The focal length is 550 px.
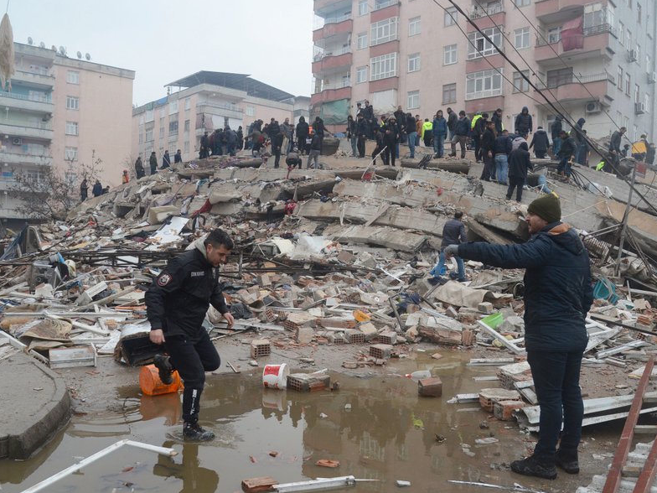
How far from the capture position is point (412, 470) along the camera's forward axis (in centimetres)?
385

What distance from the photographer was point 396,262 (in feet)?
44.7

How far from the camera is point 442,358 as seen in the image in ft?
24.8

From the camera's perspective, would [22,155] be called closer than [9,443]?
No

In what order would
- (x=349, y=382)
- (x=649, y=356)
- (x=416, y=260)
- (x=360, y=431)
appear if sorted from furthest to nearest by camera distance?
(x=416, y=260)
(x=649, y=356)
(x=349, y=382)
(x=360, y=431)

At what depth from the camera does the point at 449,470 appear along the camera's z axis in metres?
3.86

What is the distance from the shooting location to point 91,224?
2224 cm

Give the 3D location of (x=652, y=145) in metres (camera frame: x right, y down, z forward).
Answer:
(16.19, -5.05, 27.89)

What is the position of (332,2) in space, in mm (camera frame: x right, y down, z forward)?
(309, -20222, 45663)

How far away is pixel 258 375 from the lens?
6280mm

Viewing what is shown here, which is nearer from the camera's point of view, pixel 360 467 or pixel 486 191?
pixel 360 467

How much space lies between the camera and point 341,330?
8.52m

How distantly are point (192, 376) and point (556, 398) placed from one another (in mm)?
2632

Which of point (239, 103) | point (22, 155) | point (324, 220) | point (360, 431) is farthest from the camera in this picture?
point (239, 103)

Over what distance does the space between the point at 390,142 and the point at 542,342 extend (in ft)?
52.0

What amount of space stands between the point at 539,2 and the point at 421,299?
29.8 m

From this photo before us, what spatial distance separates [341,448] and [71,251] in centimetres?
1052

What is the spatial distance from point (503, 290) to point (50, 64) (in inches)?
2138

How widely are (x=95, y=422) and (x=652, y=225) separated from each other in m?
14.0

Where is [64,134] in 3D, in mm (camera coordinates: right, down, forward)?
(-26000, -11035, 53590)

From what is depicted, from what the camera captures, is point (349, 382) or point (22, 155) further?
point (22, 155)

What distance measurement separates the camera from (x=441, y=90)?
38069 mm

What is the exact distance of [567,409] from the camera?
379cm
